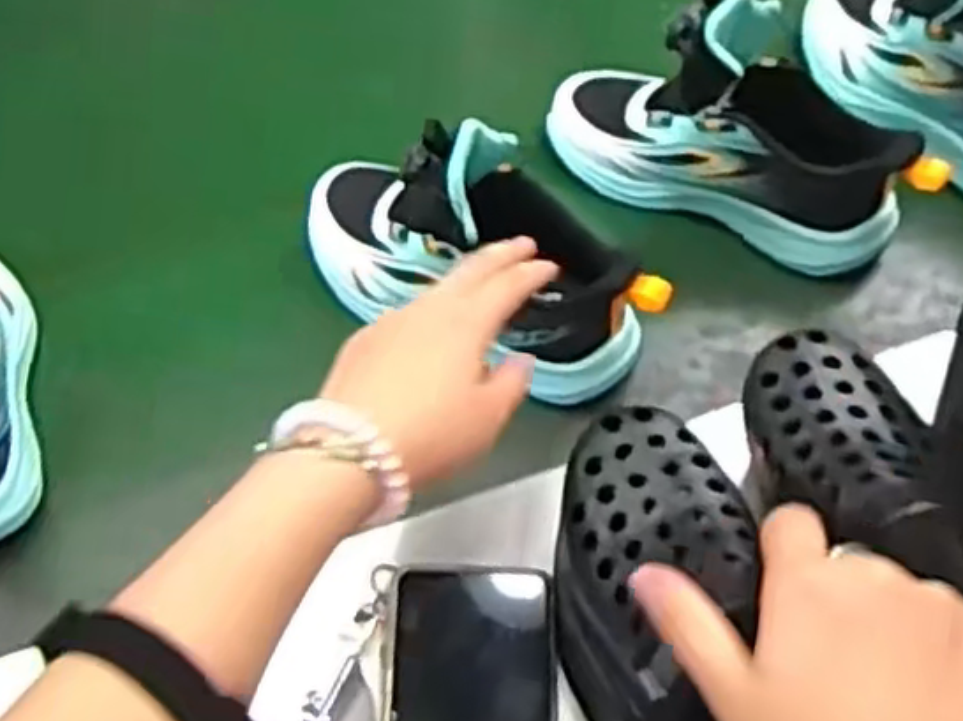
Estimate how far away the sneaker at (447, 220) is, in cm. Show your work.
Edges: (312, 188), (643, 341)
True size across the view ≈ 19.2 cm
Size in pixels = √((643 − 312)² + (341 − 188)²) = 365 px
Focal length ≈ 1140 px
Distance from the camera = focal length × true size / size in pixels = 1140 × 19.2 / 365 = 60.0 cm
